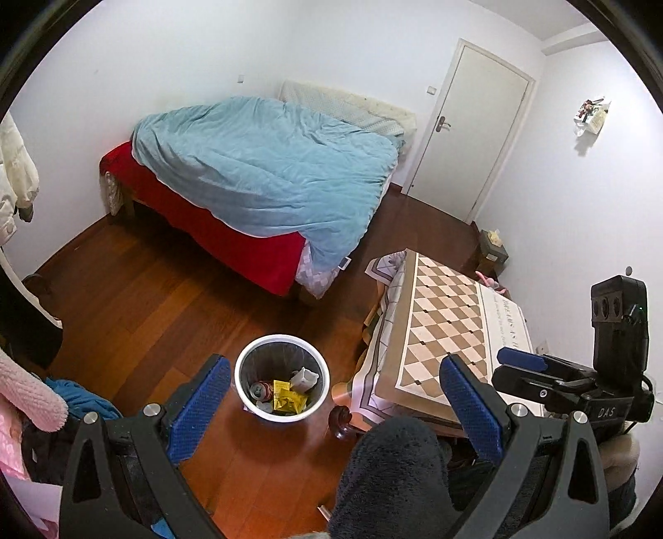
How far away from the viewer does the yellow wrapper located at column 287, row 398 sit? about 643 mm
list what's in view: A bed, a door, a waste bin with rubbish in it, a table with a patterned cover, some clothes and black gripper arms.
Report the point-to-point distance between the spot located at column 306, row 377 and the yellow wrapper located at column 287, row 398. about 83 mm
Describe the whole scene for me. It's a bedroom with white walls and a dark reddish wood floor, seen from above through a wide-angle lens. A bed with rumpled bedding sits near the back wall by a closed door, with a waste bin and a cloth-covered table in front. Black gripper arms show along the bottom and right, and clothes and fabric are piled on the left.
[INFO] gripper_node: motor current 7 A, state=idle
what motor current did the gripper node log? It logged a motor current of 7 A.
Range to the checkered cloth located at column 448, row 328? about 657 mm
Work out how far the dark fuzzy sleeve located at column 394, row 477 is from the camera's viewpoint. about 297 mm
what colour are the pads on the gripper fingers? Blue
